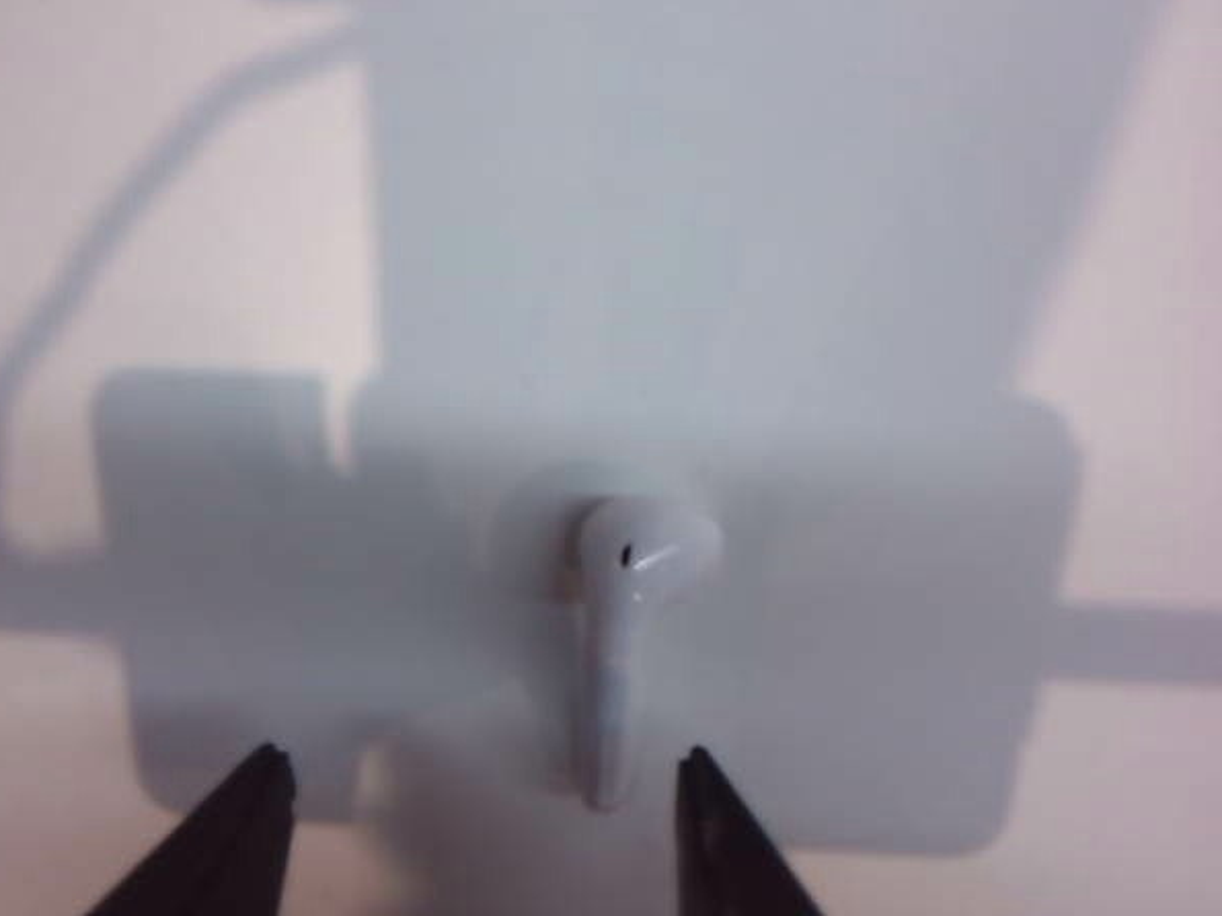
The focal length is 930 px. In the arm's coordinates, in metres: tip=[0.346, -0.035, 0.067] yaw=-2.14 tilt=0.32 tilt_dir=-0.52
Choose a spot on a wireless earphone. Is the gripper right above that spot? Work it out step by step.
Wireless earphone: pixel (617, 631)
Spot straight below the gripper: (518, 641)
Gap right in the image ≈ 0.013 m
Gap up in the image ≈ 0.002 m
Image right, in the arm's axes = (cos(yaw), sin(yaw)) = (cos(-2.14), sin(-2.14)) = (-0.539, -0.842)
Image up, in the arm's axes = (-sin(yaw), cos(yaw)) = (0.842, -0.539)
Move = gap right × image right + gap up × image up = 0.013 × (-0.539, -0.842) + 0.002 × (0.842, -0.539) = (-0.005, -0.012) m
Goal = tip + move = (0.346, -0.035) + (-0.005, -0.012) = (0.341, -0.047) m
Length of the move = √((-0.005)² + (-0.012)²) = 0.013 m
Lined up (within 0.02 m)? 0.013 < 0.02, so yes
